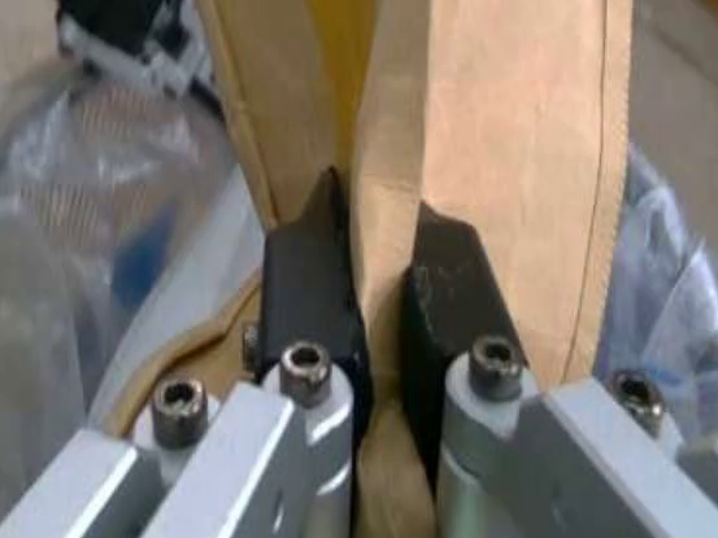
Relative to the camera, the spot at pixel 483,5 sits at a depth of 0.161 m.
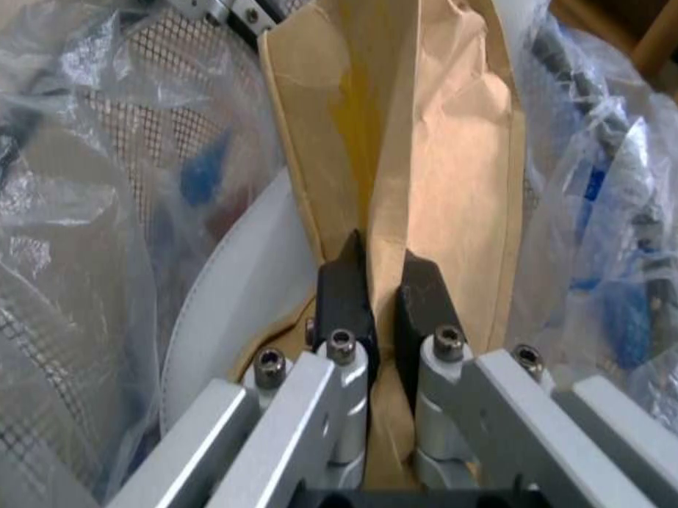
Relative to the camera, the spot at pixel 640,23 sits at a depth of 1.252 m.
